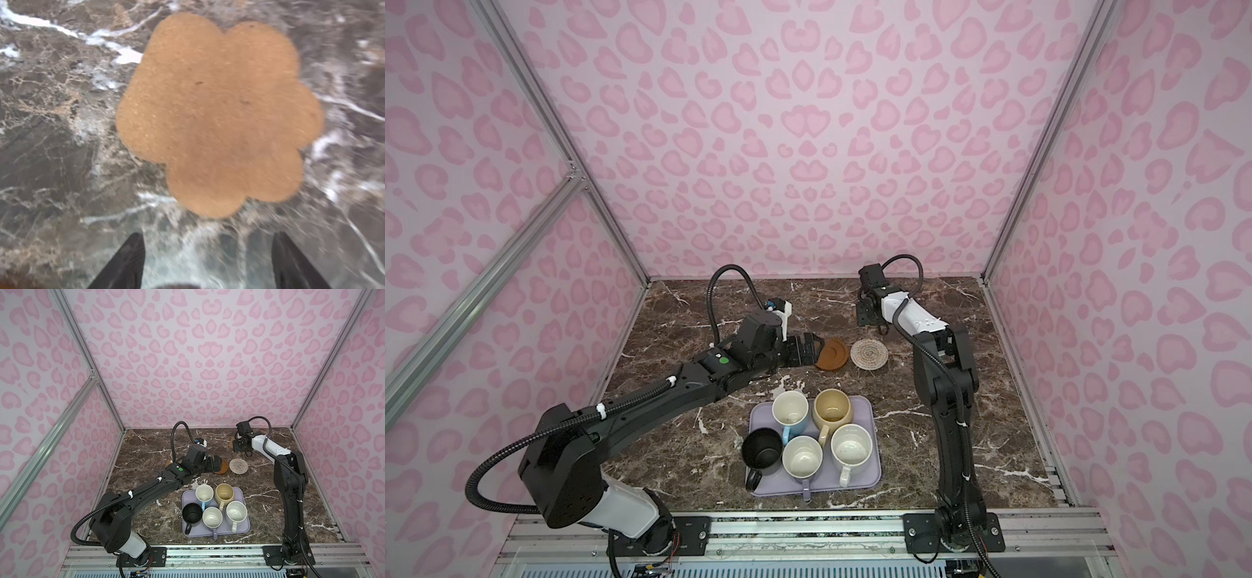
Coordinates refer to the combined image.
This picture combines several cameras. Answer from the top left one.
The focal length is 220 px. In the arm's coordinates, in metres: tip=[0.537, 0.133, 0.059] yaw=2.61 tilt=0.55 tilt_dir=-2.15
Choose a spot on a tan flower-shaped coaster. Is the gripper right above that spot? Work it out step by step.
Tan flower-shaped coaster: pixel (218, 113)
Where the gripper would land: (202, 214)
Gap right in the picture ≈ 0.010 m
Gap up in the picture ≈ 0.058 m
Picture right, in the arm's axes = (cos(yaw), sin(yaw)) = (cos(2.61), sin(2.61)) = (-0.862, 0.507)
Picture up, in the arm's axes = (-sin(yaw), cos(yaw)) = (-0.507, -0.862)
Move = gap right × picture right + gap up × picture up = 0.010 × (-0.862, 0.507) + 0.058 × (-0.507, -0.862) = (-0.038, -0.045) m
Target = tip + move = (0.537, 0.133) + (-0.038, -0.045) = (0.499, 0.088) m
Length of the move = √((-0.038)² + (-0.045)²) = 0.059 m
Lined up (within 0.02 m)? 0.059 ≥ 0.02, so no
